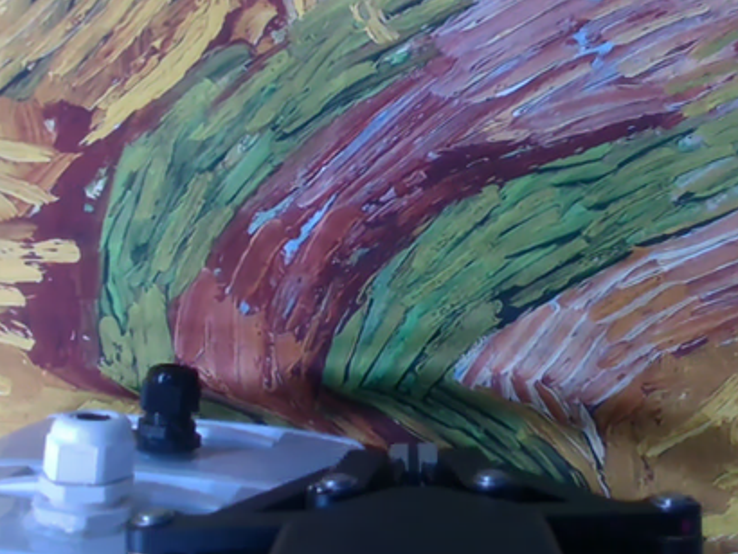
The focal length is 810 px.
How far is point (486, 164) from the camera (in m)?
0.43
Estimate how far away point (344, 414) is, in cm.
42.2
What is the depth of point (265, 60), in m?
0.43
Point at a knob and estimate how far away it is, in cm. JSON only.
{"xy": [168, 398], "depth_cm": 34.5}
